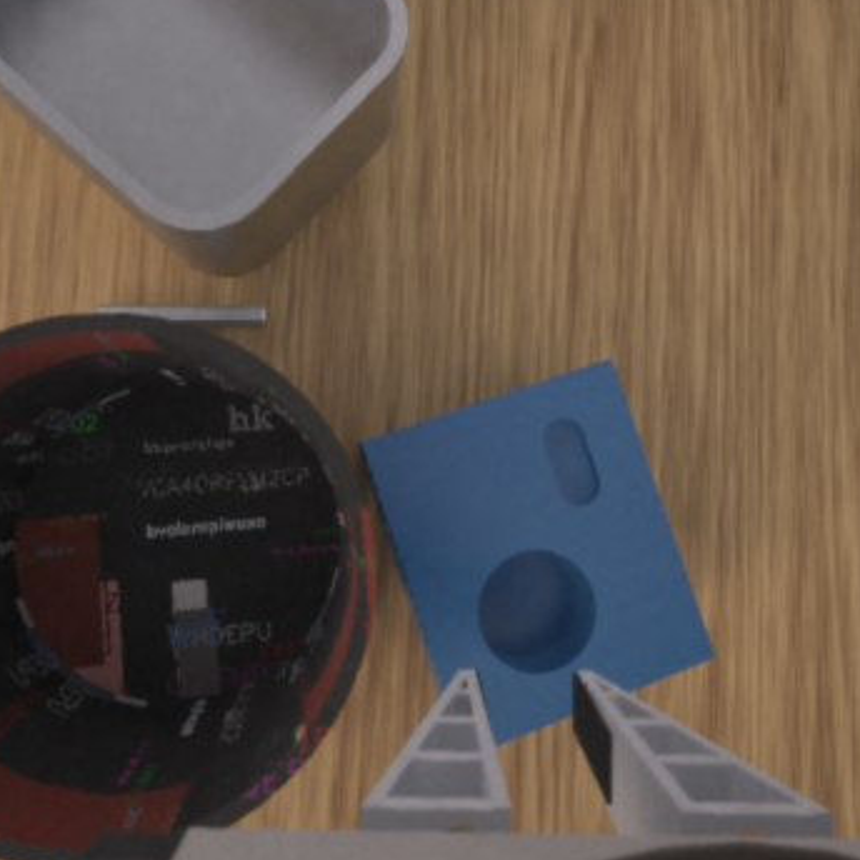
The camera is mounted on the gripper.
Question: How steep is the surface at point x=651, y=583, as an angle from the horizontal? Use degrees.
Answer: 0°

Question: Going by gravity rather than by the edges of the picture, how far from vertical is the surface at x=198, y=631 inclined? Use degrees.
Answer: 90°

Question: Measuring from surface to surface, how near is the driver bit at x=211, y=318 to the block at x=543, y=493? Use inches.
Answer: 2 inches

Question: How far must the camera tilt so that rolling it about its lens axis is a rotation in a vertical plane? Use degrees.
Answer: 82°

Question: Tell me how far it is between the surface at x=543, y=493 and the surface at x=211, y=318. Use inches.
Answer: 4 inches

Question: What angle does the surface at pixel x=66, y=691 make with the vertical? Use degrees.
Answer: 3°

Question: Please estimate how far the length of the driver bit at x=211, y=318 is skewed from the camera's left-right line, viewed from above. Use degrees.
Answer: 1°

